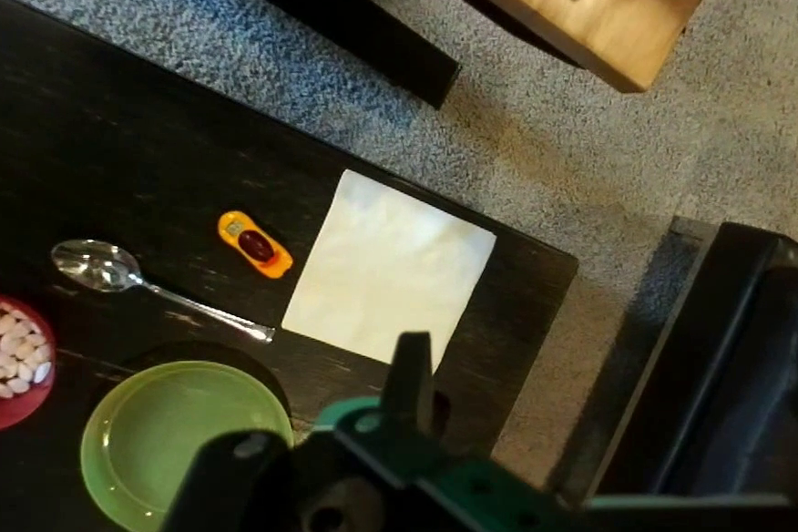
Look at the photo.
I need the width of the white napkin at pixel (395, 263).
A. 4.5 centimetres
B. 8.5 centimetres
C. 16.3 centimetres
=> C
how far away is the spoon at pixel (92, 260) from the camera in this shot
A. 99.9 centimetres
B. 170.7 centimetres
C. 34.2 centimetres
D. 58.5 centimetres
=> D
